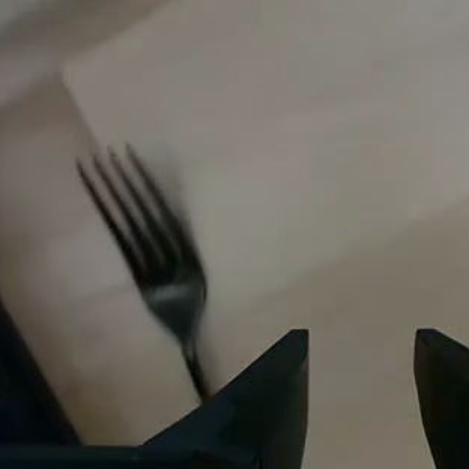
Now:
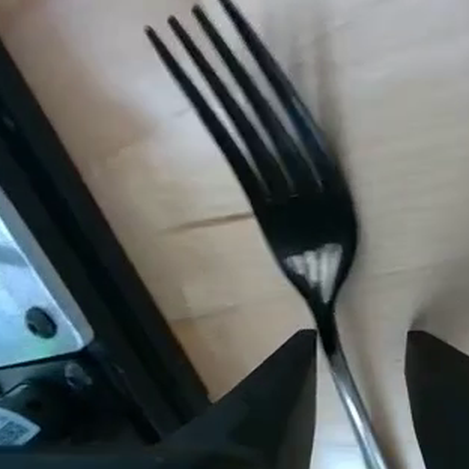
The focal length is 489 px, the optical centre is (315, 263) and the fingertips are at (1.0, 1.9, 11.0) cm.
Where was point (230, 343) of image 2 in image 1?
[106, 397]
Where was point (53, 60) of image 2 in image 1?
out of view
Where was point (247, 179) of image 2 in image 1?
[132, 256]
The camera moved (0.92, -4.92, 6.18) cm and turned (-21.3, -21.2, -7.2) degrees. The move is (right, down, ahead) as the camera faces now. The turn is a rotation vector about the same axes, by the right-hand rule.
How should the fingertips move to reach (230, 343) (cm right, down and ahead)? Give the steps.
Same point in image 1: (106, 397)
Lens distortion: small
Without the rotation = (106, 397) rotated by (21.3, 21.2, 7.2) degrees = (300, 194)
Disparity in y = 194 - 343 = -149 px
Pixels from centre = 194 - 263 = -69 px
Depth = (focal length × move down - pixels from centre × move ahead) / disparity = (489 × (-4.92) - (-69) × 6.18) / (-149) = (-2405.88 - (-426.42)) / (-149) = -1979.46 / (-149) = 13.3 cm
Right of the camera = (x - centre x) × depth / focal length = (230 - 315) × 13.3 / 489 = -2.3 cm
Down from the camera = (y - centre y) × depth / focal length = (343 - 263) × 13.3 / 489 = 2.2 cm
From the fingertips = (right, down, depth) - fingertips = (-2.3, 2.2, 13.3) - (1.0, 1.9, 11.0) = (-3.3, 0.3, 2.3) cm
Between the fingers? no
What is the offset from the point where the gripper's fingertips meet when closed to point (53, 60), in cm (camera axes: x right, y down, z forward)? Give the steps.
Same point in image 1: out of view, so can't triangulate
Depth ≈ 11.3 cm
Right of the camera = (x - centre x) × depth / focal length = (53 - 315) × 11.3 / 489 = -6.1 cm
Down from the camera = (y - centre y) × depth / focal length = (60 - 263) × 11.3 / 489 = -4.7 cm
From the fingertips = (right, down, depth) - fingertips = (-6.1, -4.7, 11.3) - (1.0, 1.9, 11.0) = (-7.1, -6.6, 0.3) cm
Between the fingers? no
